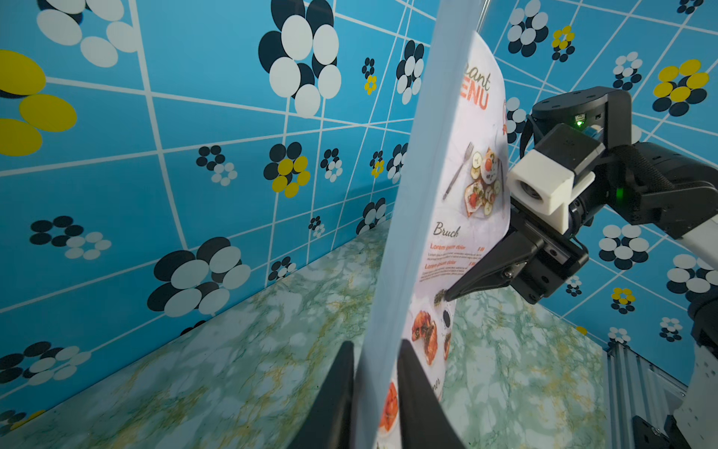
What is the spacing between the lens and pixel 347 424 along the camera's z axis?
2.95 inches

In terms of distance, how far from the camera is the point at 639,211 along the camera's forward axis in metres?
0.233

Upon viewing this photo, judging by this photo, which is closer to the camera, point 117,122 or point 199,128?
point 117,122

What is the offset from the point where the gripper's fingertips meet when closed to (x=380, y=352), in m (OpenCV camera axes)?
(0.003, -0.012, -0.022)

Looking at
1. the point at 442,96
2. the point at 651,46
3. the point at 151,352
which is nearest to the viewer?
the point at 442,96

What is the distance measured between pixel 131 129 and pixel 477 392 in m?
0.700

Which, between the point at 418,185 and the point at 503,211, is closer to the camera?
the point at 418,185

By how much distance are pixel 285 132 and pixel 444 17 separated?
0.420 m

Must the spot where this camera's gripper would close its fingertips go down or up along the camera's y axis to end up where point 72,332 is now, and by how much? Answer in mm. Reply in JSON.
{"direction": "down", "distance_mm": 102}

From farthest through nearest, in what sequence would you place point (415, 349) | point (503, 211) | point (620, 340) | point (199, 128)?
point (620, 340), point (199, 128), point (503, 211), point (415, 349)

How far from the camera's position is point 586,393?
0.578m

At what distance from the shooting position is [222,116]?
35.1 centimetres

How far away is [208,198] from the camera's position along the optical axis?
1.290 feet

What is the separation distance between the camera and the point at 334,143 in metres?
0.546

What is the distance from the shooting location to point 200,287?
0.459 m

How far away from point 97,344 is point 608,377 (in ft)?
3.457

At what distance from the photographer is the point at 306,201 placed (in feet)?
1.869

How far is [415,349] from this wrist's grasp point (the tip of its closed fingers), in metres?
0.097

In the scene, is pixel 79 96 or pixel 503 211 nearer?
pixel 503 211

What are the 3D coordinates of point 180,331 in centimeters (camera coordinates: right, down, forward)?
(-35.5, 20.9, 46.6)

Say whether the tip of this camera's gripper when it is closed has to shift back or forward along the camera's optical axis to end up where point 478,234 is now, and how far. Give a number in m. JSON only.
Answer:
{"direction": "forward", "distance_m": 0.102}

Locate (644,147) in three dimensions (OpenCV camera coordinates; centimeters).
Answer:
(28.2, -6.0, 25.8)

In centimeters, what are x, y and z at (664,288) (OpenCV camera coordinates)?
(75.3, 18.9, 64.2)

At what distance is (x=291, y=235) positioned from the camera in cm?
58.1

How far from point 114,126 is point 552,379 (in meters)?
0.894

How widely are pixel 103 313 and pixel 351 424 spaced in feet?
1.541

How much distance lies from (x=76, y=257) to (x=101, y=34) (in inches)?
9.52
